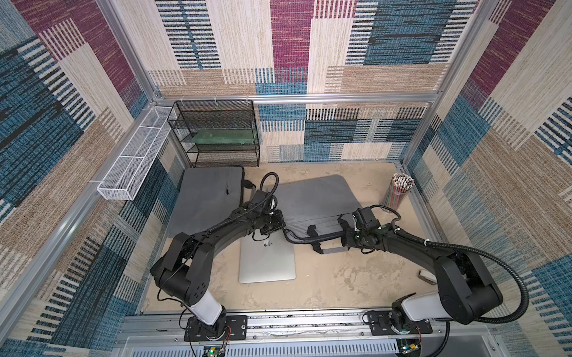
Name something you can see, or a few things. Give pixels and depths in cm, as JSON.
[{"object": "white slotted cable duct", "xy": [362, 348], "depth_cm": 71.9}, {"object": "black wire mesh shelf", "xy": [212, 134], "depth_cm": 99.7}, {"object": "white wire mesh basket", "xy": [120, 181], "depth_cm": 71.2}, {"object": "green mat on shelf", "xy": [202, 136], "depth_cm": 100.7}]
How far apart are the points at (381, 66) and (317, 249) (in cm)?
76.2
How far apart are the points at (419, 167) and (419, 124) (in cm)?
21.5
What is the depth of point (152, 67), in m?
0.862
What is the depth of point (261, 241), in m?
0.783
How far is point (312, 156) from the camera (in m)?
1.249
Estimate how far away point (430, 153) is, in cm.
105.6
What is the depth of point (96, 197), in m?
0.635
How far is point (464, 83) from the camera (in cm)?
84.4
